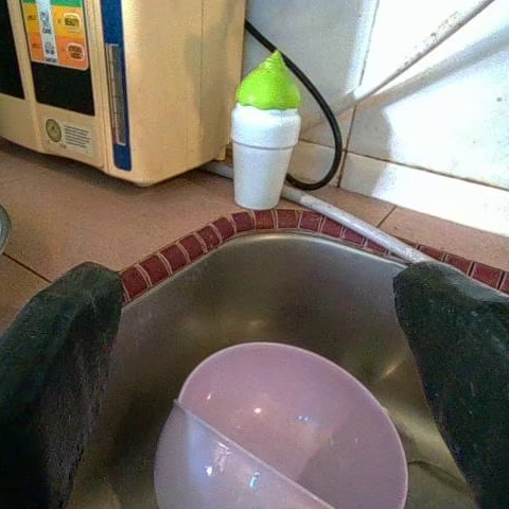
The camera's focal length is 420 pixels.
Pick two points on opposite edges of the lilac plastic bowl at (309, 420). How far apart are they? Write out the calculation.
Real size ≈ 13.7 cm
Opposite edges: (212, 356), (407, 485)
Size in the image = √((407 − 212)² + (485 − 356)²) = 234 px
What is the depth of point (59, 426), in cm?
6.5
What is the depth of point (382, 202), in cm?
37.8
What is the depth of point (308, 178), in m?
0.401
